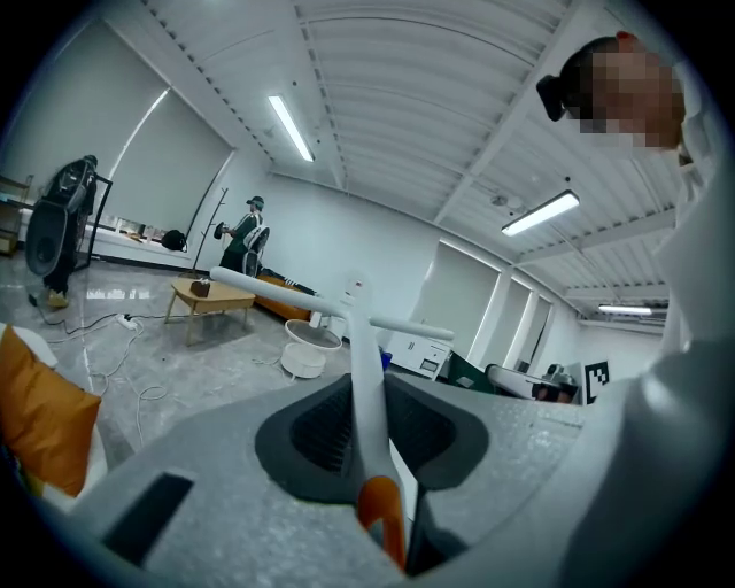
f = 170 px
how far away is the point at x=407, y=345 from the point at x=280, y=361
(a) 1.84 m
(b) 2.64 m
a
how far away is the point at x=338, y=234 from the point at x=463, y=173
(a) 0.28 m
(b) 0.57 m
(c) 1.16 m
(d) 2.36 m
d
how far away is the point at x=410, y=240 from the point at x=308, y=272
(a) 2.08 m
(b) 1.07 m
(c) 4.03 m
a
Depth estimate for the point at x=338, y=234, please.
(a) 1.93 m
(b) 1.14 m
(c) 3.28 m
c
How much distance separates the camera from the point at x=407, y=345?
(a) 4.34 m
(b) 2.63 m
b
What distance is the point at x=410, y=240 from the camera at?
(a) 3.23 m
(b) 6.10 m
a
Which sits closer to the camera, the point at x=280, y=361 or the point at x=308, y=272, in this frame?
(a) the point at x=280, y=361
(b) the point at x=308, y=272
a
